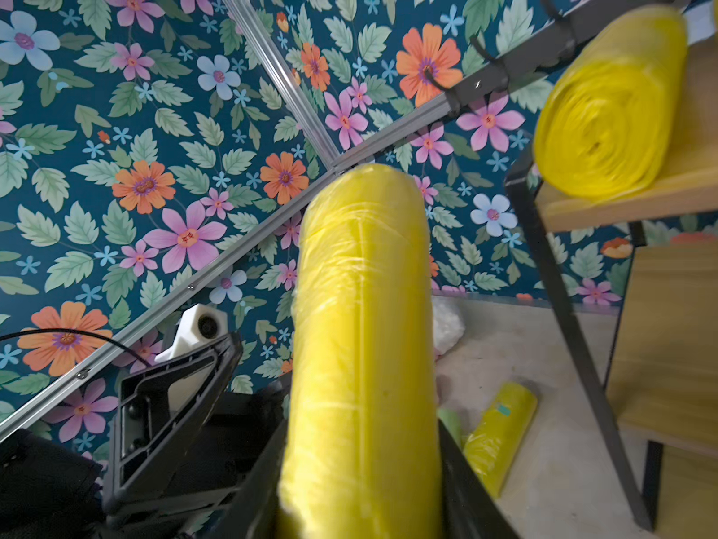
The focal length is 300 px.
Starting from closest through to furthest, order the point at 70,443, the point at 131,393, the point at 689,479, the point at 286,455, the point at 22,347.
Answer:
the point at 286,455
the point at 131,393
the point at 689,479
the point at 22,347
the point at 70,443

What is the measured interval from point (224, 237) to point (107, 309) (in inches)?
9.81

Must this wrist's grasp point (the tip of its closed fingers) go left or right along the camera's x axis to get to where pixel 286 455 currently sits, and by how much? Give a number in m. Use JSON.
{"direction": "left", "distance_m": 0.018}

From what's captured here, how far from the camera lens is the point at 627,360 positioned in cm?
25.4

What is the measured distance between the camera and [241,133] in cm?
68.3

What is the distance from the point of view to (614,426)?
227 mm

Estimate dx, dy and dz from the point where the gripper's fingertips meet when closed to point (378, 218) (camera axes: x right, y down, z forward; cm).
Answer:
(0.8, -6.4, 0.1)

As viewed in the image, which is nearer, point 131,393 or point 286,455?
point 286,455

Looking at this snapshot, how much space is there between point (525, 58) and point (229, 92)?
1.963 feet

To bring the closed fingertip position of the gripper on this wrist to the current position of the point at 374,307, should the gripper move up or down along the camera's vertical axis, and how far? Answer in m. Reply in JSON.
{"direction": "up", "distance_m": 0.039}

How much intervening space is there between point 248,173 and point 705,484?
815mm

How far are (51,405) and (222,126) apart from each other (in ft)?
1.898

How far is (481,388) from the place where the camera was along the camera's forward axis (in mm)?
522

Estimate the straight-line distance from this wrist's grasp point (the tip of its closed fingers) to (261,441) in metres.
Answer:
0.161

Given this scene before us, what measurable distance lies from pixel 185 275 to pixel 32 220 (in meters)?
0.251

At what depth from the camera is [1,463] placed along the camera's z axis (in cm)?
17.4

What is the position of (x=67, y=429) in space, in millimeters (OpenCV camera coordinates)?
(-530, 271, 544)

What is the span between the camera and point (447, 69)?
0.451 metres

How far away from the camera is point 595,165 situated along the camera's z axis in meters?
0.138

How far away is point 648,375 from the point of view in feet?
0.780

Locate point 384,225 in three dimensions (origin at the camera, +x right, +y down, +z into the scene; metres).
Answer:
(0.008, -0.013, 0.097)

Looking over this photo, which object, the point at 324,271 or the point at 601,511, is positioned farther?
the point at 601,511

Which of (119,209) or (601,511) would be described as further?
(119,209)

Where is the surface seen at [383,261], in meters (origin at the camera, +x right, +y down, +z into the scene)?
(0.007, -0.002, 0.092)

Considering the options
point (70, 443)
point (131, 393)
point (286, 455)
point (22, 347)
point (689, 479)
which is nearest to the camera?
point (286, 455)

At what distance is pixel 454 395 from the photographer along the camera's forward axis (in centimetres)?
54.2

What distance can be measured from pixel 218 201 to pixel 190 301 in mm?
213
